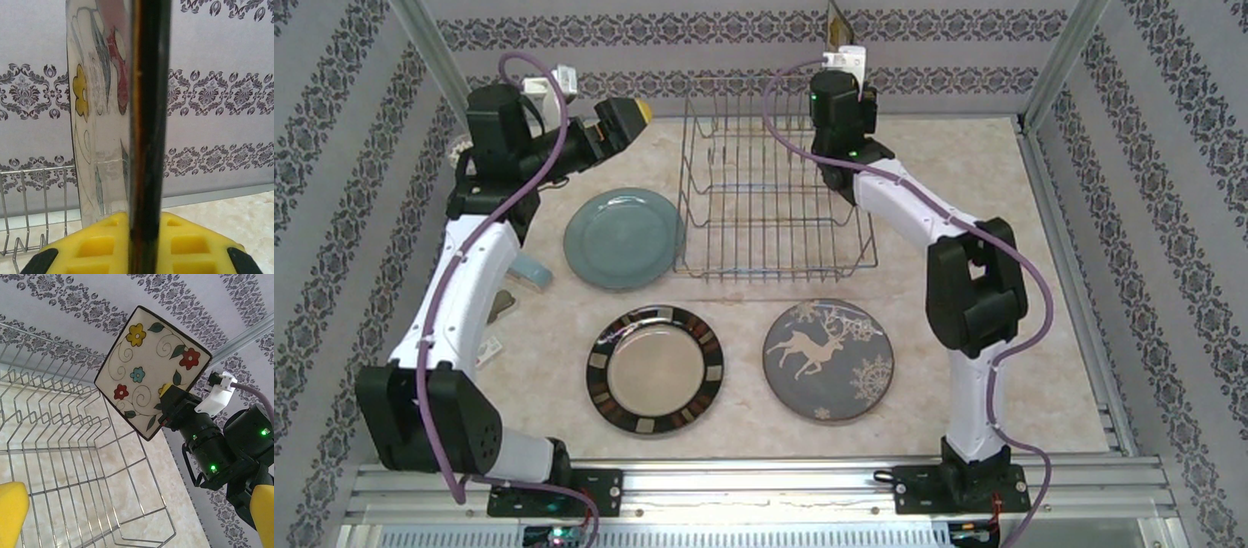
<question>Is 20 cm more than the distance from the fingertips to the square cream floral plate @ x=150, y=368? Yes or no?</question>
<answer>no</answer>
